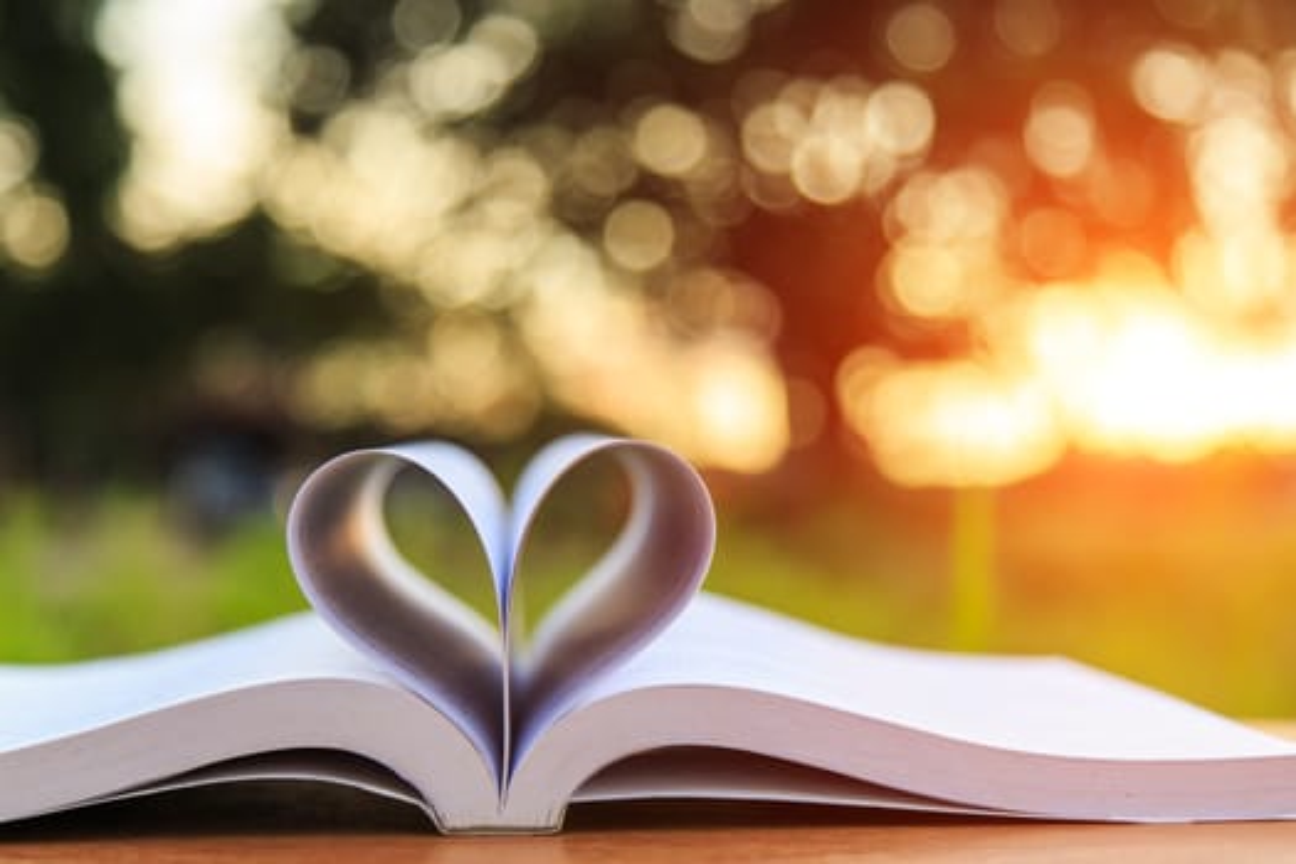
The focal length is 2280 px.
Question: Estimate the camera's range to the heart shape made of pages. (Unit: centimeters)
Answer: ~57.1cm

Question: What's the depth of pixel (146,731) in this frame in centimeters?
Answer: ~48.6cm

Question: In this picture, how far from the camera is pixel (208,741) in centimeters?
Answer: ~48.5cm

